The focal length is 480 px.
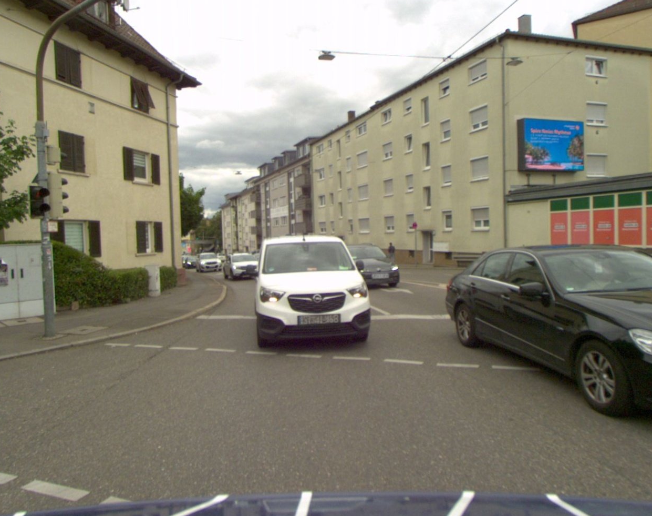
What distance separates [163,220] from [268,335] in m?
15.4

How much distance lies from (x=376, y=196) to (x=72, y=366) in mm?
34976

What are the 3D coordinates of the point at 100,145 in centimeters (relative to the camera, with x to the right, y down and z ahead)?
(-821, -405, 1695)

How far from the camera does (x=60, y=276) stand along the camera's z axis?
1158cm

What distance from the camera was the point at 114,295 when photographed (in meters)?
12.7

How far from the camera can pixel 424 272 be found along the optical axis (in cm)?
2497

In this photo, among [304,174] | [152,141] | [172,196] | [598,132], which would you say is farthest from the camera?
[304,174]

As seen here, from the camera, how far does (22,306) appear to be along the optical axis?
35.0 ft

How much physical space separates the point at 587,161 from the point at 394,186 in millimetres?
13793

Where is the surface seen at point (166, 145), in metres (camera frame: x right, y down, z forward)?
(-7.13, -4.99, 20.93)

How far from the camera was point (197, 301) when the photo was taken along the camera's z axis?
15.0 meters

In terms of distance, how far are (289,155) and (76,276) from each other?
2207 inches

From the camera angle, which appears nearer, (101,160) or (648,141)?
(101,160)

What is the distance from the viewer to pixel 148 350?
27.1 feet

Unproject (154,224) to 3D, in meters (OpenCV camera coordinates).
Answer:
(-7.33, -1.40, 20.07)

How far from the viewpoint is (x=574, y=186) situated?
2230 centimetres

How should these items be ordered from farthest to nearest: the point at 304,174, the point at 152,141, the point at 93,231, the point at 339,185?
the point at 304,174 > the point at 339,185 > the point at 152,141 > the point at 93,231

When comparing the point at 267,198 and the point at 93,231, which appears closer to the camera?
the point at 93,231

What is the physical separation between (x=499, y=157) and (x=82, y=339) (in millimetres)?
23680

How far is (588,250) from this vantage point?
770 inches

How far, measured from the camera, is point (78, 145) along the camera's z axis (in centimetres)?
1588

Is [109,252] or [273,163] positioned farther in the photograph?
[273,163]

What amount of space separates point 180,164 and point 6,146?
1111 centimetres
